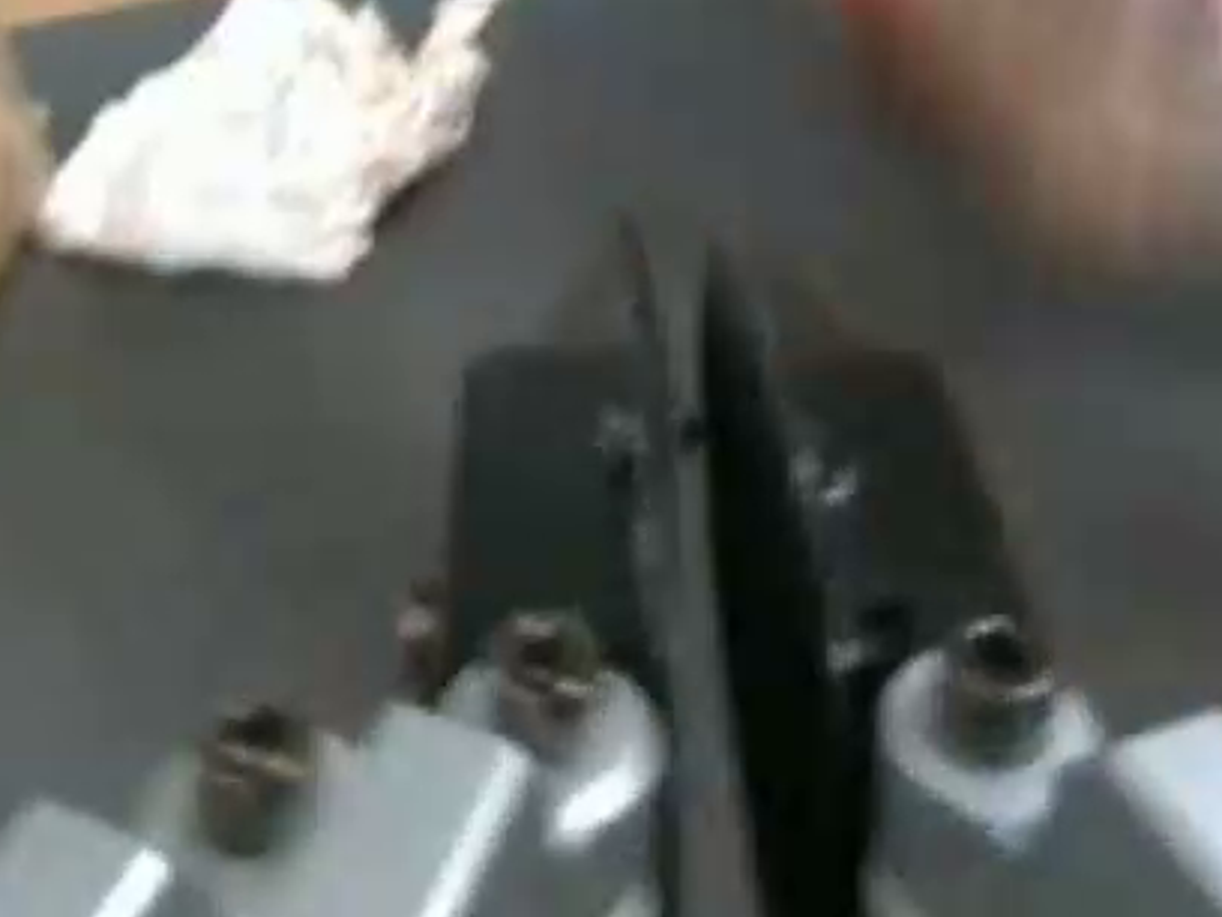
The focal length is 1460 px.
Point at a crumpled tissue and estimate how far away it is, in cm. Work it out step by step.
Location: (271, 118)
Edges: (98, 113), (465, 135)
Apparent size = √((465 - 98)² + (135 - 113)²) = 368 px
Physical size ≈ 9.4 cm
Depth = focal length · physical size / apparent size = 1460 · 9.4 / 368 = 37.3 cm
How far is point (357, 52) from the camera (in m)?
0.375
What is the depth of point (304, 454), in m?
0.283
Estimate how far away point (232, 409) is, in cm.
29.4
